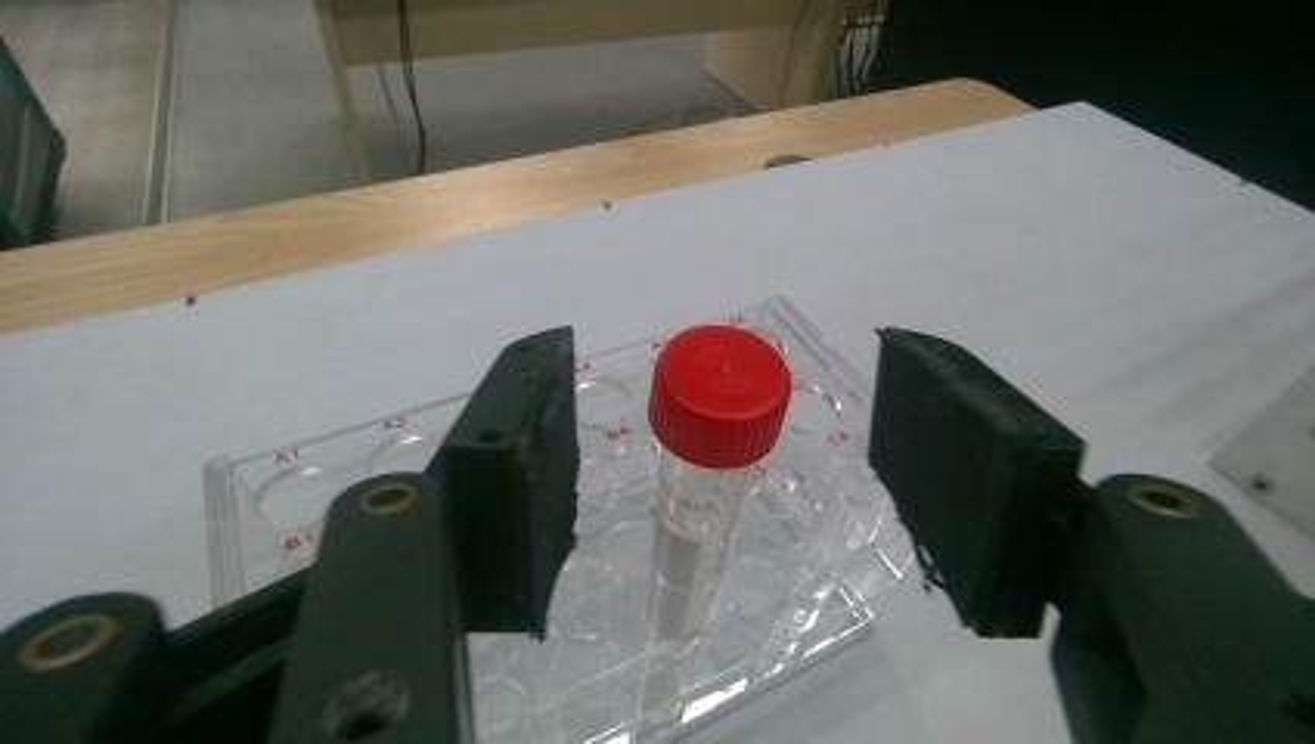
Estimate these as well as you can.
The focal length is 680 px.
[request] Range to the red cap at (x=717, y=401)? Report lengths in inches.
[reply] Close to 3.8 inches.
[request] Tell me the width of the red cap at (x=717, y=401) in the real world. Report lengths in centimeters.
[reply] My estimate is 2.0 centimeters.
